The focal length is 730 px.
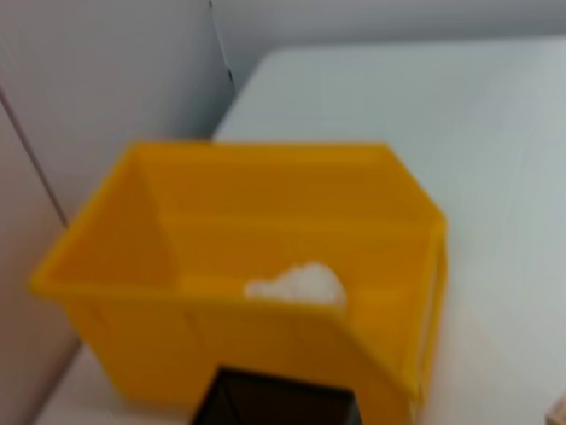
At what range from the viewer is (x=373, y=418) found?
1.354 feet

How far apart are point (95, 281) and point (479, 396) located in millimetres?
243

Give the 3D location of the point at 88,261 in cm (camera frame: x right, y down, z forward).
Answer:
(-11.8, 3.0, 45.0)

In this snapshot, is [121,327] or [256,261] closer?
[121,327]

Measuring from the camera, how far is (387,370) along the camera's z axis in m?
0.37

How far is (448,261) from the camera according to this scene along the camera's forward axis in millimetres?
528

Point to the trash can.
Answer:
(164, 281)

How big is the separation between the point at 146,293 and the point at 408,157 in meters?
0.31

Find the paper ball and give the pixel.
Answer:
(297, 281)

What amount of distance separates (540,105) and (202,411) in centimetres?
44.5

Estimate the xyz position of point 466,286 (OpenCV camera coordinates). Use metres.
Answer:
(0.127, 0.051, 0.507)

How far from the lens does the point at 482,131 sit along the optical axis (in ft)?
2.09

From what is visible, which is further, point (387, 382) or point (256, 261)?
point (256, 261)

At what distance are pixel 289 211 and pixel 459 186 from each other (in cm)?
16.8

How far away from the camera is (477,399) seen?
438 millimetres

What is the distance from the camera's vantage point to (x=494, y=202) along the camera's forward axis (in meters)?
0.56

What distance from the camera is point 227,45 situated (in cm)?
86.2

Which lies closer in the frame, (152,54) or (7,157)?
(7,157)

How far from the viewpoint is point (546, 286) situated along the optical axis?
19.39 inches
